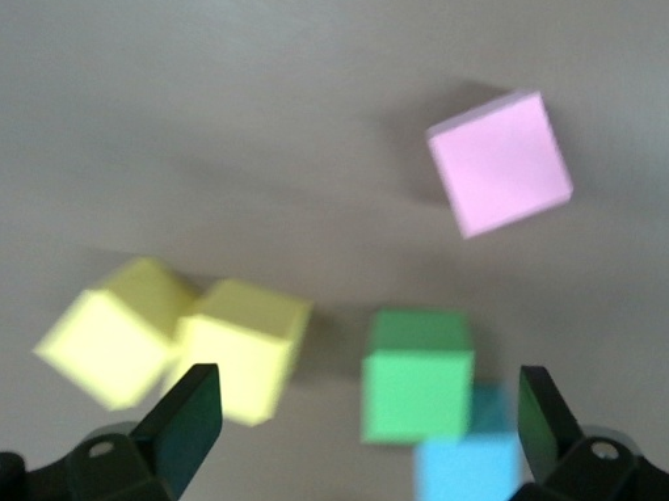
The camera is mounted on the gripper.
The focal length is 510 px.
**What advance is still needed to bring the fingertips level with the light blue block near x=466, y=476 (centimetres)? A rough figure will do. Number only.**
15

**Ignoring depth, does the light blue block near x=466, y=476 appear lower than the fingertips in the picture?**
yes

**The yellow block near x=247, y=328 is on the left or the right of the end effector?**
left

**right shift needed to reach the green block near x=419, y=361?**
yes

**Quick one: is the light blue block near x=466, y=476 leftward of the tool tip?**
no

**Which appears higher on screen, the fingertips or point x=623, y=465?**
the fingertips

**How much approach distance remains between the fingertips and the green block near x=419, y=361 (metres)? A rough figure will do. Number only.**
0.14

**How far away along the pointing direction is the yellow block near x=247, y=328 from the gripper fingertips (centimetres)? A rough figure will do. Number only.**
15

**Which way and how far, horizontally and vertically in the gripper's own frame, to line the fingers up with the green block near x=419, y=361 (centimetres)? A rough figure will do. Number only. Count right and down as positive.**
[2, 4]

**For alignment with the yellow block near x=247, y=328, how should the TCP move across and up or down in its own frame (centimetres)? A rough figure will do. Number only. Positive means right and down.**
[-9, 3]

